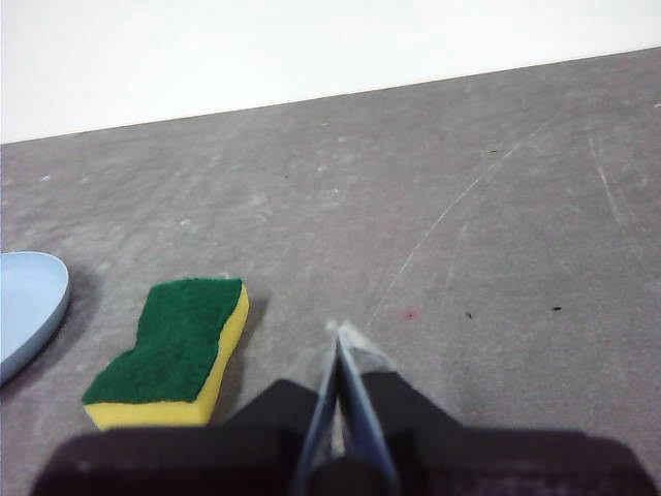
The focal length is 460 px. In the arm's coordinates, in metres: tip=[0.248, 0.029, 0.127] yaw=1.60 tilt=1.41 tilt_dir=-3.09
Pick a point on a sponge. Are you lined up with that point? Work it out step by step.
Sponge: pixel (163, 382)
Going straight down, the gripper lands: below the image
Offset right in the image ≈ -0.106 m
Offset up in the image ≈ 0.079 m
Image right, in the arm's axes = (cos(yaw), sin(yaw)) = (cos(1.60), sin(1.60)) = (-0.029, 1.000)
Image up, in the arm's axes = (-sin(yaw), cos(yaw)) = (-1.000, -0.029)
Move = offset right × image right + offset up × image up = -0.106 × (-0.029, 1.000) + 0.079 × (-1.000, -0.029) = (-0.076, -0.108) m
Target = tip + move = (0.248, 0.029) + (-0.076, -0.108) = (0.172, -0.079) m
Length of the move = √((-0.076)² + (-0.108)²) = 0.132 m
Lined up (within 0.02 m)? 0.132 ≥ 0.02, so no
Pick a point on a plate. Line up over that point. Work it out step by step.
Plate: pixel (33, 276)
Going straight down, the gripper lands: below the image
Offset right in the image ≈ -0.273 m
Offset up in the image ≈ 0.228 m
Image right, in the arm's axes = (cos(yaw), sin(yaw)) = (cos(1.60), sin(1.60)) = (-0.029, 1.000)
Image up, in the arm's axes = (-sin(yaw), cos(yaw)) = (-1.000, -0.029)
Move = offset right × image right + offset up × image up = -0.273 × (-0.029, 1.000) + 0.228 × (-1.000, -0.029) = (-0.220, -0.280) m
Target = tip + move = (0.248, 0.029) + (-0.220, -0.280) = (0.028, -0.251) m
Length of the move = √((-0.220)² + (-0.280)²) = 0.356 m
Already lined up (within 0.02 m)? 0.356 ≥ 0.02, so no
